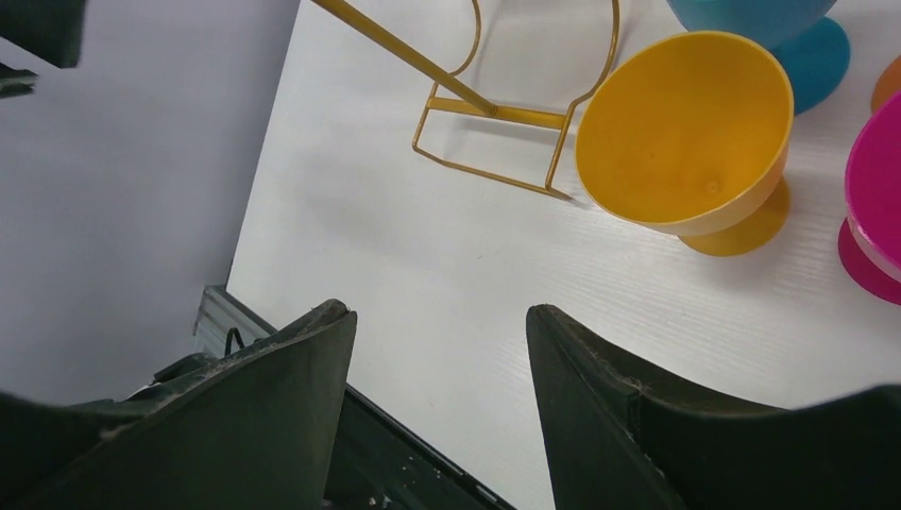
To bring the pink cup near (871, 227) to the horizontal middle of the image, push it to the left.
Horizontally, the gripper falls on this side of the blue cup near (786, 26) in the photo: left
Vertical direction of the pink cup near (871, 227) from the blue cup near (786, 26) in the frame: down
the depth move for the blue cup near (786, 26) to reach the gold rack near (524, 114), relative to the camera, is farther
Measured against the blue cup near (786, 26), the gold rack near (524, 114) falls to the left in the image.
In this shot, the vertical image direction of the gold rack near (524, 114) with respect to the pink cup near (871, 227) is up.
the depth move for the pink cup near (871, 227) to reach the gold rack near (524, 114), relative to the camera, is farther
